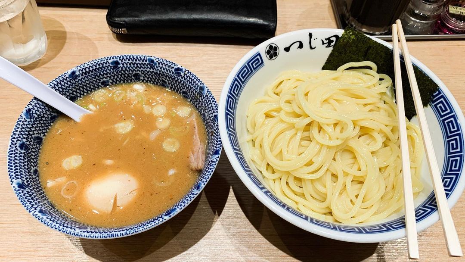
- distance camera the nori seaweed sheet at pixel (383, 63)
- 34.1 centimeters
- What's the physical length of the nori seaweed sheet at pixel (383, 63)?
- 9.9 centimeters
